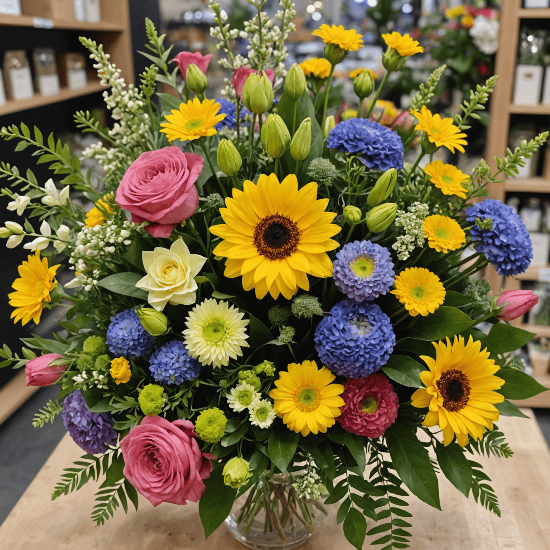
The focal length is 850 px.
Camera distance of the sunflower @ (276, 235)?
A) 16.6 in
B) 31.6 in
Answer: B) 31.6 in
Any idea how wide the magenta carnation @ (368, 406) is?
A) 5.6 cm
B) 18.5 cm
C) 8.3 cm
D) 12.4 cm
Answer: A) 5.6 cm
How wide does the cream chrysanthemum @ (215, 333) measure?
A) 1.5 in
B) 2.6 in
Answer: B) 2.6 in
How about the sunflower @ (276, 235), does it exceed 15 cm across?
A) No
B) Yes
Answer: A) No
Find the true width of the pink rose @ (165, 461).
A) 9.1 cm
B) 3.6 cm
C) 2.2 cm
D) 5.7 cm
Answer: A) 9.1 cm
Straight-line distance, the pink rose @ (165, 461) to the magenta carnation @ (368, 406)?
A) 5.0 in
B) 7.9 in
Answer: B) 7.9 in
